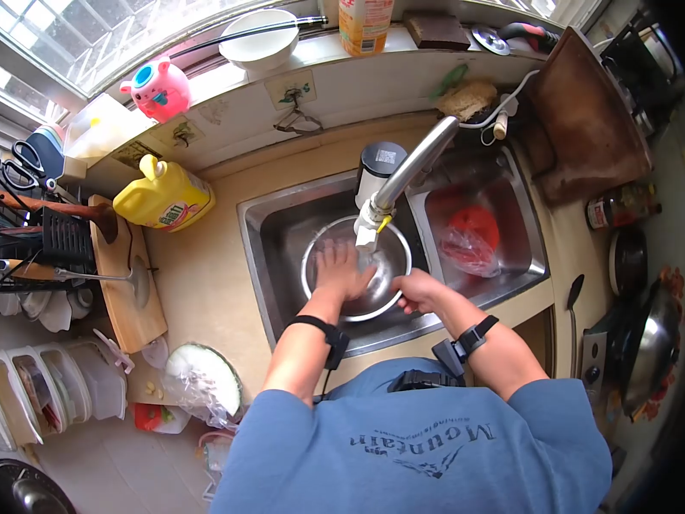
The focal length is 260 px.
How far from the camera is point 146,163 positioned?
1.024ft

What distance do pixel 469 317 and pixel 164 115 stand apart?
579 mm

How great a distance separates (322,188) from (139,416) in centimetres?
99.1

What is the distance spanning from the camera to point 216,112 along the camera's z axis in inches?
13.85

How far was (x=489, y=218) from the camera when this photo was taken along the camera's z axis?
649 millimetres

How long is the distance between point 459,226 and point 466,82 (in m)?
0.371

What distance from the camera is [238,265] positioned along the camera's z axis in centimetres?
55.1

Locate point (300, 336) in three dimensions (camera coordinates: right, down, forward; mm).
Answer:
(-59, 114, 362)

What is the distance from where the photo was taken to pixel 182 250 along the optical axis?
55.2 centimetres

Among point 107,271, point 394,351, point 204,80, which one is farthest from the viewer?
point 394,351

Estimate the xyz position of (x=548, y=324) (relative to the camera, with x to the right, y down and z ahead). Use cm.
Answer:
(62.4, 21.1, 59.1)

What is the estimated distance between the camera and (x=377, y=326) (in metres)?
0.612

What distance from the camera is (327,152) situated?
0.564 metres

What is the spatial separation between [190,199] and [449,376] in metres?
0.572

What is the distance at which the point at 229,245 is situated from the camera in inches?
21.68

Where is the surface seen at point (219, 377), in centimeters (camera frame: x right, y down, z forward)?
(-27.4, 28.3, 51.1)

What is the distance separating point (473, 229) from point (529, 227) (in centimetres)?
16.9

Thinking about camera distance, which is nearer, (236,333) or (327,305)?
(327,305)

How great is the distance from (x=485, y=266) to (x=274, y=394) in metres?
0.619

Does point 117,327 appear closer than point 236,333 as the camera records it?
Yes

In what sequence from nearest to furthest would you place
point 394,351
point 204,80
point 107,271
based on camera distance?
point 204,80 < point 107,271 < point 394,351

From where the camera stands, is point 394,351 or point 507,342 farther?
point 394,351

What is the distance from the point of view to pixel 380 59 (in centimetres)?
33.4
